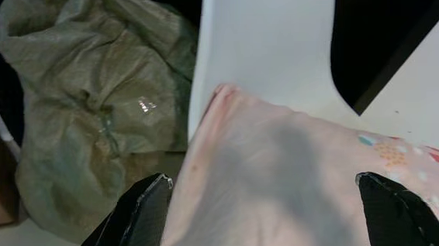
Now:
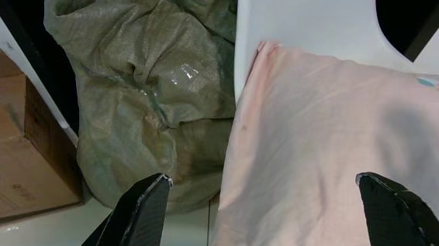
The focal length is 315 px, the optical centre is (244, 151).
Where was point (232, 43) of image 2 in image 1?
[190, 82]
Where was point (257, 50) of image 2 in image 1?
[215, 92]
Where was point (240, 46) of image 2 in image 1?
[197, 87]
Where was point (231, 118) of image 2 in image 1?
[184, 155]
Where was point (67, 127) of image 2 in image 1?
[10, 140]
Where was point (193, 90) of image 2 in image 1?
[147, 124]
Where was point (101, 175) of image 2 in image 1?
[41, 198]
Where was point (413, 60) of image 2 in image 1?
[359, 114]
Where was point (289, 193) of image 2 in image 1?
[229, 241]
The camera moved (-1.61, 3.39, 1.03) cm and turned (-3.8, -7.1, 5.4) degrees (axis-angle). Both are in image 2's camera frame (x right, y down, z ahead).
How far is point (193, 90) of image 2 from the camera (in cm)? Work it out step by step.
Same point in image 1: (147, 124)
Lens distortion: small
Corrected for the turn = (147, 124) rotated by (3.8, 7.1, -5.4) degrees = (185, 111)
Disparity in y = 111 - 90 = 21 px
Pixels from centre = 111 - 151 = -40 px
Depth = (focal length * move down - pixels from centre * move ahead) / disparity = (315 * 3.39 - (-40) * 1.03) / 21 = (1067.85 - (-41.2)) / 21 = 1109.05 / 21 = 52.8 cm
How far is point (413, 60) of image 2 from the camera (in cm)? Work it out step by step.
Same point in image 1: (359, 114)
Lens distortion: small
Corrected for the turn = (359, 114) rotated by (3.8, 7.1, -5.4) degrees = (402, 77)
Disparity in y = 77 - 60 = 17 px
Pixels from centre = 77 - 151 = -74 px
Depth = (focal length * move down - pixels from centre * move ahead) / disparity = (315 * 3.39 - (-74) * 1.03) / 17 = (1067.85 - (-76.22)) / 17 = 1144.07 / 17 = 67.3 cm
